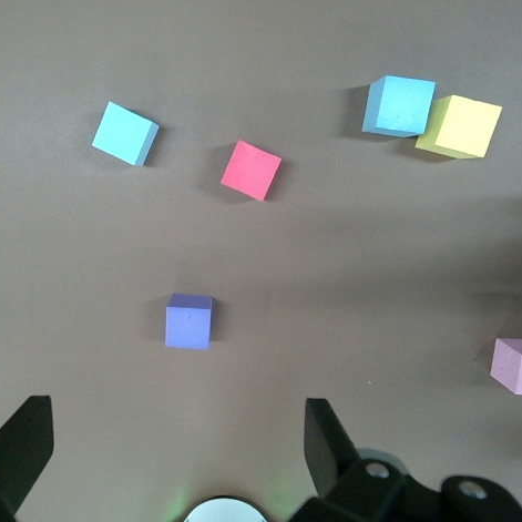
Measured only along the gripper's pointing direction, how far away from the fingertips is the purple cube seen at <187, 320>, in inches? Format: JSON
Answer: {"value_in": 16.6}
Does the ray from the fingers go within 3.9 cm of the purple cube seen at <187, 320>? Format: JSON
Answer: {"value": false}
